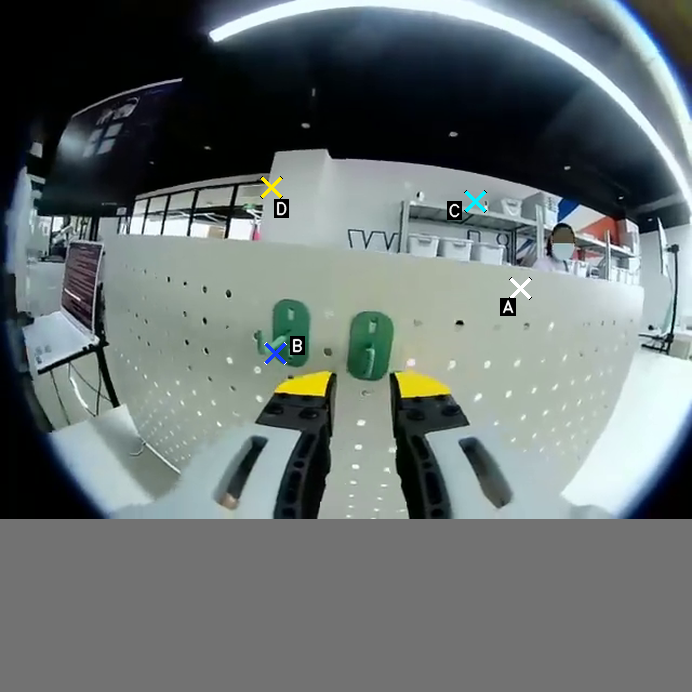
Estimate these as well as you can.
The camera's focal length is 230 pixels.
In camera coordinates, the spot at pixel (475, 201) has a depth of 257.3 cm.
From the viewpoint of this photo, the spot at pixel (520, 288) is 12.0 cm away.
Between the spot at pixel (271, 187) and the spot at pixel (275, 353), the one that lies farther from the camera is the spot at pixel (271, 187).
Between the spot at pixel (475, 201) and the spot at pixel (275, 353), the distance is 300.9 cm.
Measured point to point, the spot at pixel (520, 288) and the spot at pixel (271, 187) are 294.8 cm apart.
